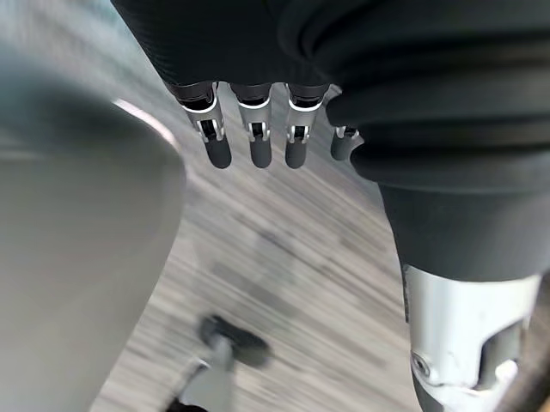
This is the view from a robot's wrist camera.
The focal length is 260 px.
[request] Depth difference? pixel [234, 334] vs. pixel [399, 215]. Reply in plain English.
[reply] Around 590 mm, I think.
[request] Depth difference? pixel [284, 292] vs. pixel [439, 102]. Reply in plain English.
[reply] Around 610 mm, I think.
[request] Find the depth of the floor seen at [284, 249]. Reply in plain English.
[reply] Around 636 mm.
